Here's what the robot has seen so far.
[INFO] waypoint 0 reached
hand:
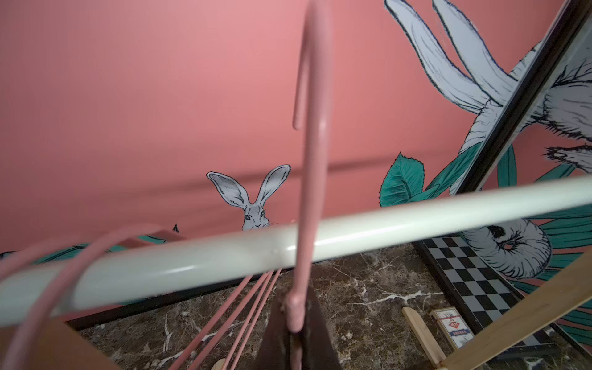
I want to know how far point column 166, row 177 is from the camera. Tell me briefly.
Around 0.362m.
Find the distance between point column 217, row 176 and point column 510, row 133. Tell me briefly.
They're about 0.747m apart.
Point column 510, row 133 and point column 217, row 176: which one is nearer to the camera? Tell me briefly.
Point column 217, row 176 is the nearer one.
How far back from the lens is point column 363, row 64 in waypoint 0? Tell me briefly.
It's about 0.380m away.
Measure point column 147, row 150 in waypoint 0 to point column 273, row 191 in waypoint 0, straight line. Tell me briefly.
Straight line: 0.239m.
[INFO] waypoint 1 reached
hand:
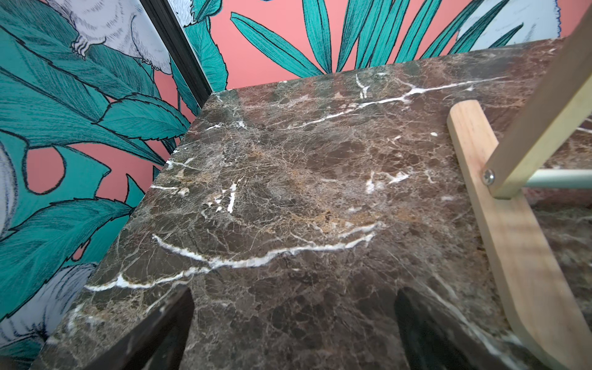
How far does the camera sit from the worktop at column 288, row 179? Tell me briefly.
Roughly 0.236m.
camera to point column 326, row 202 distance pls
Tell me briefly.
Depth: 0.206m.
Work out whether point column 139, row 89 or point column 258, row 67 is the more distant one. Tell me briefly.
point column 258, row 67
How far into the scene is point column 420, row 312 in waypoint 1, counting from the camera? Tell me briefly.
About 0.078m.
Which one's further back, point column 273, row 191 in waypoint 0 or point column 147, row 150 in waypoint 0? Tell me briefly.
The farther one is point column 273, row 191 in waypoint 0.
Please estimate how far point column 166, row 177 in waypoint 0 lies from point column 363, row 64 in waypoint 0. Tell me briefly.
Approximately 0.403m.
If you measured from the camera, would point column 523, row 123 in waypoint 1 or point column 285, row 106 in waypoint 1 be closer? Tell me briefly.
Looks like point column 523, row 123 in waypoint 1.
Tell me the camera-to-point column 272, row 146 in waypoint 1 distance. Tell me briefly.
Roughly 0.279m.
